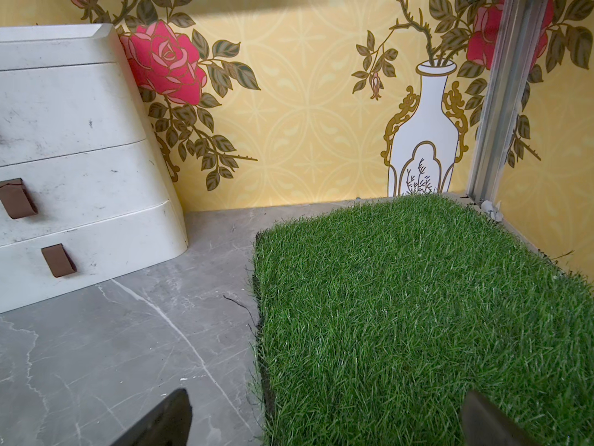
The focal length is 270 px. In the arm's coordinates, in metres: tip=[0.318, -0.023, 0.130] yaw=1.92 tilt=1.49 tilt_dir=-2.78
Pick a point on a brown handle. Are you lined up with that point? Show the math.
Brown handle: at (12, 192)
Where the gripper would land if lowered vertically: below the picture
Gap right in the picture ≈ -0.338 m
Gap up in the picture ≈ 0.223 m
Picture right, in the arm's axes = (cos(yaw), sin(yaw)) = (cos(1.92), sin(1.92)) = (-0.342, 0.940)
Picture up, in the arm's axes = (-sin(yaw), cos(yaw)) = (-0.940, -0.342)
Move = gap right × picture right + gap up × picture up = -0.338 × (-0.342, 0.940) + 0.223 × (-0.940, -0.342) = (-0.094, -0.394) m
New position = tip + move = (0.318, -0.023) + (-0.094, -0.394) = (0.224, -0.417) m
Distance to move = √((-0.094)² + (-0.394)²) = 0.405 m
Lined up (within 0.02 m)? 0.405 ≥ 0.02, so no
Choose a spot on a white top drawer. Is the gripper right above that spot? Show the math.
White top drawer: at (58, 111)
Where the gripper would land if lowered vertically: below the picture
Gap right in the picture ≈ -0.283 m
Gap up in the picture ≈ 0.263 m
Picture right, in the arm's axes = (cos(yaw), sin(yaw)) = (cos(1.92), sin(1.92)) = (-0.342, 0.940)
Picture up, in the arm's axes = (-sin(yaw), cos(yaw)) = (-0.940, -0.342)
Move = gap right × picture right + gap up × picture up = -0.283 × (-0.342, 0.940) + 0.263 × (-0.940, -0.342) = (-0.150, -0.356) m
New position = tip + move = (0.318, -0.023) + (-0.150, -0.356) = (0.168, -0.379) m
Distance to move = √((-0.150)² + (-0.356)²) = 0.386 m
Lined up (within 0.02 m)? 0.386 ≥ 0.02, so no
